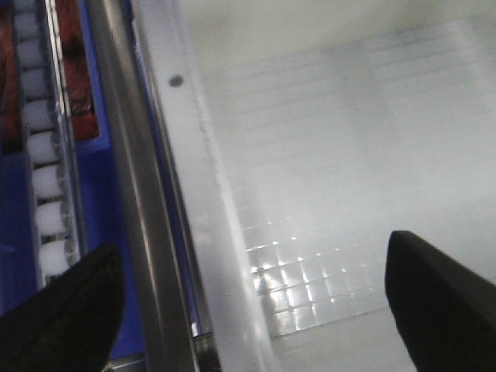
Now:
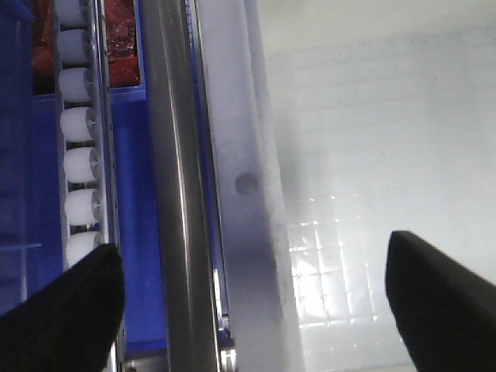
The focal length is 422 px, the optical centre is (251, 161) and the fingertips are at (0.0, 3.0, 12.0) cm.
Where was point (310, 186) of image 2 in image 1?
[255, 173]
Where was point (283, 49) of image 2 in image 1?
[218, 66]
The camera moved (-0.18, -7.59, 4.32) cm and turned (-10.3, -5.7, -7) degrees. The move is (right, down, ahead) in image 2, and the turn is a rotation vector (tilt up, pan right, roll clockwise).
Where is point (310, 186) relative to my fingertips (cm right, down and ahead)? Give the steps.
Match in image 1: (255, 173)
Lens distortion: small
Without the rotation = (255, 173) rotated by (10.3, 5.7, 7) degrees = (301, 100)
Parallax in y = 100 - 186 = -86 px
Pixels from centre = 100 - 161 = -61 px
Depth = (focal length × move down - pixels from centre × move ahead) / parallax = (422 × (-7.59) - (-61) × 4.32) / (-86) = (-3202.98 - (-263.52)) / (-86) = -2939.46 / (-86) = 34.2 cm
Right of the camera = (x - centre x) × depth / focal length = (310 - 251) × 34.2 / 422 = 4.8 cm
Down from the camera = (y - centre y) × depth / focal length = (186 - 161) × 34.2 / 422 = 2.0 cm
Offset = (right, down, depth) - fingertips = (4.8, 2.0, 34.2) - (0.0, 3.0, 12.0) = (4.8, -1.0, 22.2) cm
Would closing now pinch that exact spot? no
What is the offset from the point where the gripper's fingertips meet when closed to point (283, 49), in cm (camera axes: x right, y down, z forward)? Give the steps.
Match in image 1: (218, 66)
Lens distortion: small
Without the rotation = (218, 66) rotated by (10.3, 5.7, 7) degrees = (277, -19)
Parallax in y = -19 - 49 = -68 px
Pixels from centre = -19 - 161 = -180 px
Depth = (focal length × move down - pixels from centre × move ahead) / parallax = (422 × (-7.59) - (-180) × 4.32) / (-68) = (-3202.98 - (-777.6)) / (-68) = -2425.38 / (-68) = 35.7 cm
Right of the camera = (x - centre x) × depth / focal length = (283 - 251) × 35.7 / 422 = 2.7 cm
Down from the camera = (y - centre y) × depth / focal length = (49 - 161) × 35.7 / 422 = -9.5 cm
Offset = (right, down, depth) - fingertips = (2.7, -9.5, 35.7) - (0.0, 3.0, 12.0) = (2.7, -12.5, 23.7) cm
Would closing now pinch that exact spot? no
